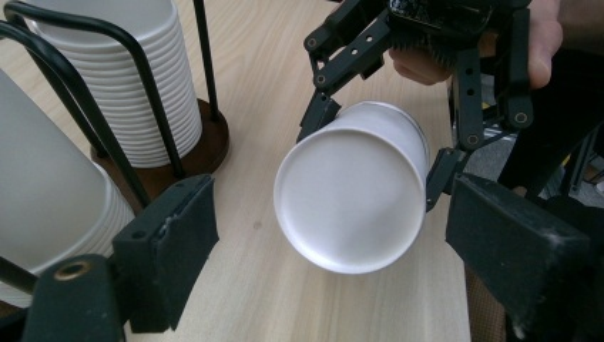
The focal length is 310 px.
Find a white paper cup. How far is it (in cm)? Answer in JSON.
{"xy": [353, 173], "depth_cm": 10.9}
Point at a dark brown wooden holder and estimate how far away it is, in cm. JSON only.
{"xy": [202, 160], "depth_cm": 24.3}
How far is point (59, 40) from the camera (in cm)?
15.5
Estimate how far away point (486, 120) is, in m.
0.152
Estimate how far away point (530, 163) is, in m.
0.415
